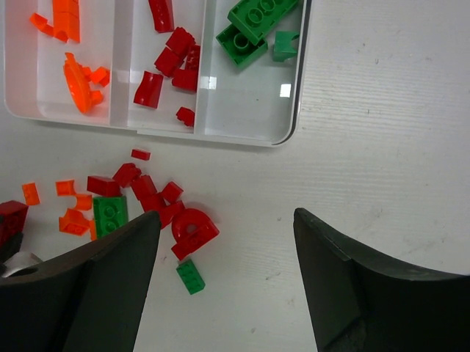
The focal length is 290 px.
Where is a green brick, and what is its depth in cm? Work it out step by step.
Pixel: (242, 51)
Edges: (229, 25), (255, 59)
Apparent span = √((255 - 229)² + (59 - 25)²) = 43 px
Physical span ≈ 3.5 cm
Depth = focal length · physical span / apparent span = 290 · 3.5 / 43 = 23.6 cm
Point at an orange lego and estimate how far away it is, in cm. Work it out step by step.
Pixel: (30, 191)
Edges: (28, 183), (33, 205)
Apparent span = √((33 - 28)² + (205 - 183)²) = 23 px
Physical span ≈ 2.5 cm
Depth = focal length · physical span / apparent span = 290 · 2.5 / 23 = 31.5 cm
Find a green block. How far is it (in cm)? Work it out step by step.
Pixel: (188, 273)
Edges: (183, 263), (198, 291)
Apparent span = √((198 - 183)² + (291 - 263)²) = 32 px
Physical span ≈ 3.2 cm
Depth = focal length · physical span / apparent span = 290 · 3.2 / 32 = 29.0 cm
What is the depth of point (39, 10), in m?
0.286
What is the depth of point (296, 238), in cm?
14.3
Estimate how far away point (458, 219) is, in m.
0.266
